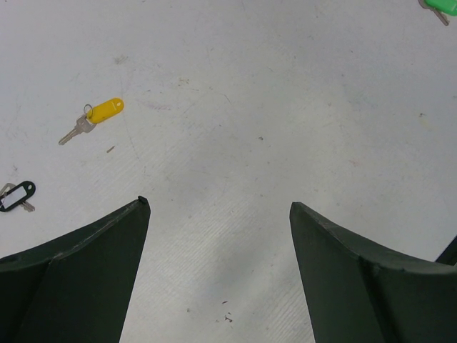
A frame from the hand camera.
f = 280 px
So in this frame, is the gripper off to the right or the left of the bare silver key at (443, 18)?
Left
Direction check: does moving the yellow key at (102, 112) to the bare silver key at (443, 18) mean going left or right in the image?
Right
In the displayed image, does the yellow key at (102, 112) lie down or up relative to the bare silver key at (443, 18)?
Down
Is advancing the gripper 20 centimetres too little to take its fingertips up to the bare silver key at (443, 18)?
Yes
